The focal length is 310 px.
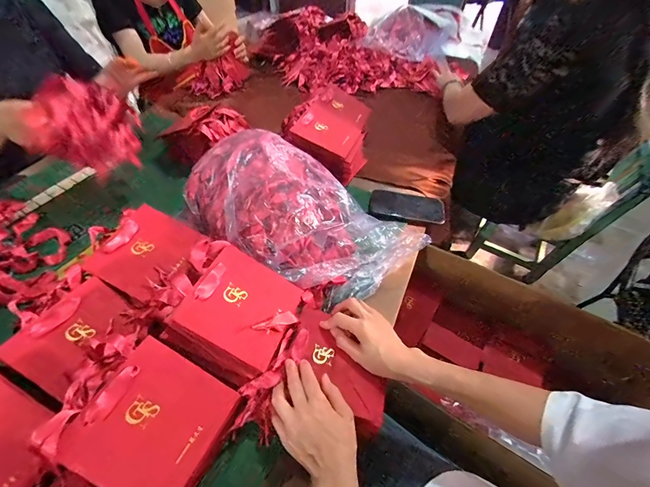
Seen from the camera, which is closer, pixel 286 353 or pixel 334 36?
pixel 286 353

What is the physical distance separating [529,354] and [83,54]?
1463 millimetres

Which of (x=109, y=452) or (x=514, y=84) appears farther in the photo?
(x=514, y=84)

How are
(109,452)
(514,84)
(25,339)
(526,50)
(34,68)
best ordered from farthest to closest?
1. (34,68)
2. (514,84)
3. (526,50)
4. (25,339)
5. (109,452)

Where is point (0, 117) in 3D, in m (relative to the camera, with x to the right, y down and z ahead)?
(-0.578, -0.224, 0.549)

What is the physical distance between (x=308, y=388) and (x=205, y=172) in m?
0.45

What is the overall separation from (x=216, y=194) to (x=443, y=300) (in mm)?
598

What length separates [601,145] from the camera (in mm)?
815

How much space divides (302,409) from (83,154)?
1.985 ft

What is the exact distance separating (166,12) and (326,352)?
51.98 inches

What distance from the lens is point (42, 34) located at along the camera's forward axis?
839mm

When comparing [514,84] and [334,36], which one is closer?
[514,84]

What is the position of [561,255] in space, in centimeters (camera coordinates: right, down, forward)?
(77.4, 3.8, 101.1)

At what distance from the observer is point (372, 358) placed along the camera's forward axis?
0.43m

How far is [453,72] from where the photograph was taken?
3.544 feet

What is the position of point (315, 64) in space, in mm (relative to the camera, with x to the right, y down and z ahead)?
(-33, -653, 1128)

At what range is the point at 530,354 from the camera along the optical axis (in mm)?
721

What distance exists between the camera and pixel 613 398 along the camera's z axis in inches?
25.19

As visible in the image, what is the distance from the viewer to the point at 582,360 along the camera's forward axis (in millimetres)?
665

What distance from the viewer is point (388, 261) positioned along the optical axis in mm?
575

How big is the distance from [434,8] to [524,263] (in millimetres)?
1170

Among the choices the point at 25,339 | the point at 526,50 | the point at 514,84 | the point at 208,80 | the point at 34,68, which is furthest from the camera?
the point at 208,80

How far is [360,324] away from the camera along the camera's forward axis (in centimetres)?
44.6
